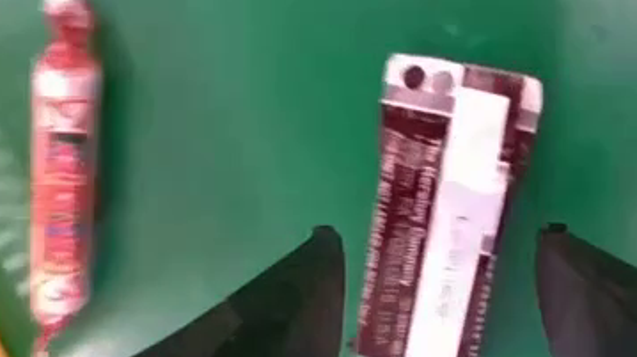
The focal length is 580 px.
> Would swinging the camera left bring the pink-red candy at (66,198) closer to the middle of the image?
Yes.
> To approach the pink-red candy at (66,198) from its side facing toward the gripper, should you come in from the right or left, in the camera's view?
Right.
